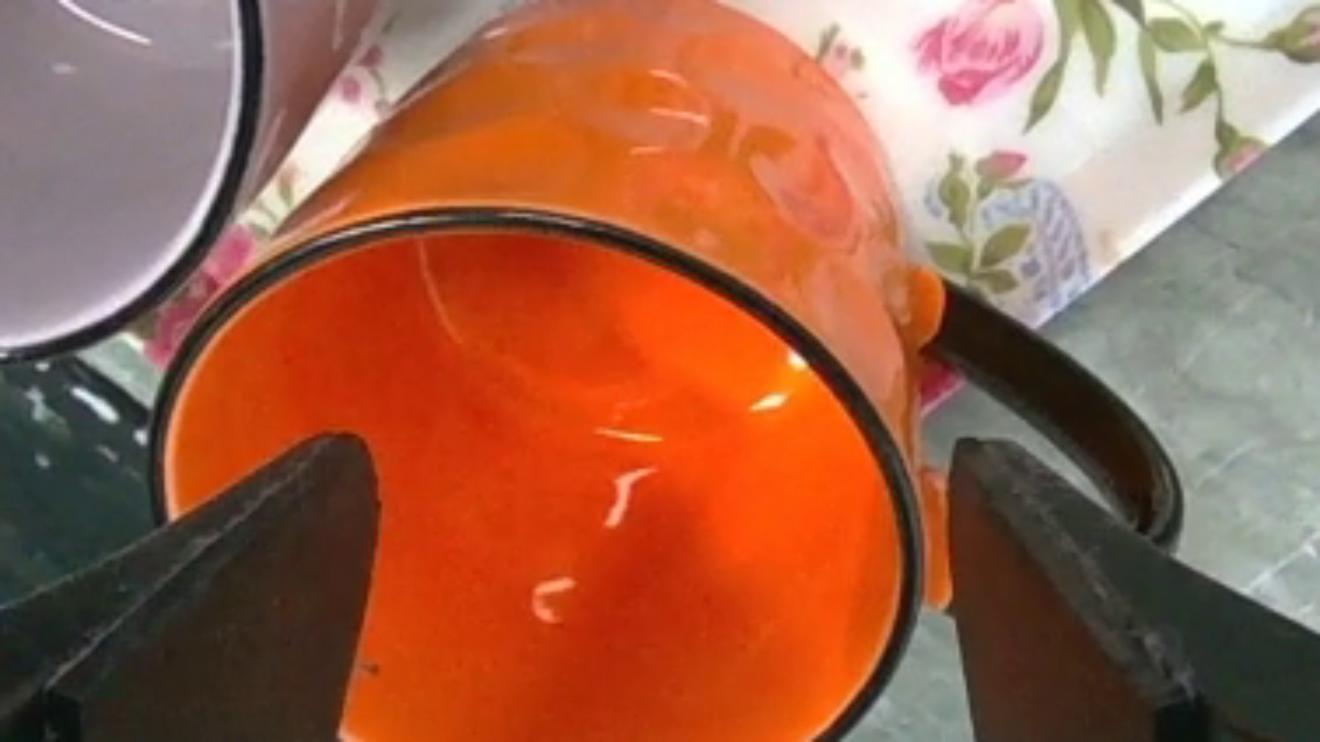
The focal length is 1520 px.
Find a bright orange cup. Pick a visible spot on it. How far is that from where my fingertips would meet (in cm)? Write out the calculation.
Where the fingertips would meet: at (658, 464), depth ≈ 14.9 cm
Bright orange cup: at (593, 299), depth ≈ 23.8 cm
Ahead = object depth - fingertip depth = 23.8 - 14.9 = 8.9 cm
Right of the fingertips ≈ -1.4 cm
Down from the fingertips ≈ -1.4 cm
Total distance = √(ahead² + right² + down²) = √(8.9² + (-1.4)² + (-1.4)²) = 9.1 cm
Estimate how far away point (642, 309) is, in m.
0.24
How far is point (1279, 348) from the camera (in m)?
0.25
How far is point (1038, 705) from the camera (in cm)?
10.7
